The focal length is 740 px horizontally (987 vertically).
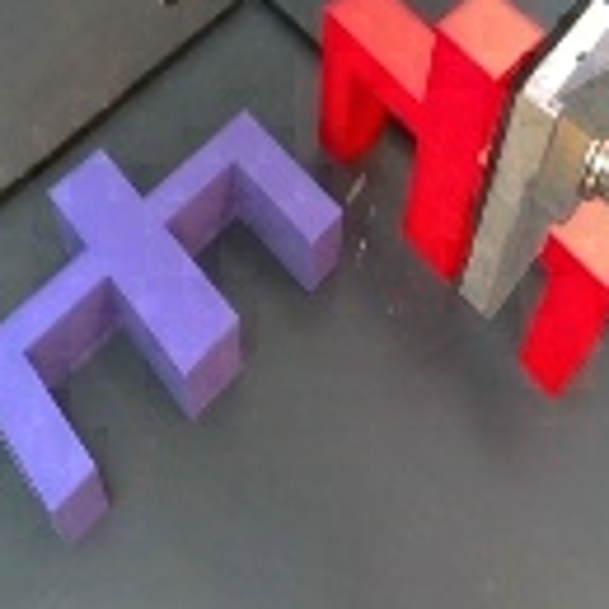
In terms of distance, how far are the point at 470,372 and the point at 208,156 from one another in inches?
5.59

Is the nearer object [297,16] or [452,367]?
[452,367]

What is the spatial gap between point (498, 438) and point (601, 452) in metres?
0.04

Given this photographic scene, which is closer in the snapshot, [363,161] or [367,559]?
[367,559]

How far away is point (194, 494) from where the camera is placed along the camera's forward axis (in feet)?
1.00

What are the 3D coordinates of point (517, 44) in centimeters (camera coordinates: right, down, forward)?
(8.2, -7.5, 28.1)

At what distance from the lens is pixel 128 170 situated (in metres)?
0.38

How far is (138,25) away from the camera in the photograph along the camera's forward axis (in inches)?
15.48

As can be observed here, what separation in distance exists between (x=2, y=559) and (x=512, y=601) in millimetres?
201

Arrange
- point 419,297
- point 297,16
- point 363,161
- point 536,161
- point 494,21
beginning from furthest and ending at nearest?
1. point 297,16
2. point 363,161
3. point 419,297
4. point 494,21
5. point 536,161

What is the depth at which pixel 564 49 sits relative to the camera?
0.12m

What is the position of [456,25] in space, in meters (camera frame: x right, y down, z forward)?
(0.060, -0.082, 0.285)

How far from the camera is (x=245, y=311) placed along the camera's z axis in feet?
1.13

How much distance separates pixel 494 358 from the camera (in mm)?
339

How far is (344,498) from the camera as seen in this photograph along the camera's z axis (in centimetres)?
30.8

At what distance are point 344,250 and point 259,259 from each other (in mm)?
41

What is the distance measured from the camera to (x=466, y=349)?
0.34 meters

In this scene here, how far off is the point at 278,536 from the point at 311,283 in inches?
3.60

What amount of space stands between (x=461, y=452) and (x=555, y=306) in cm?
6.0

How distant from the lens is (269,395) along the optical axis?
0.33 metres

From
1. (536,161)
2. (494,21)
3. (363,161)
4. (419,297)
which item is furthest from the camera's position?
(363,161)

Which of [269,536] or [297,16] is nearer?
[269,536]

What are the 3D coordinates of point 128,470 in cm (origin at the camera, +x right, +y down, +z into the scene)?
(-7.4, 5.2, 30.9)
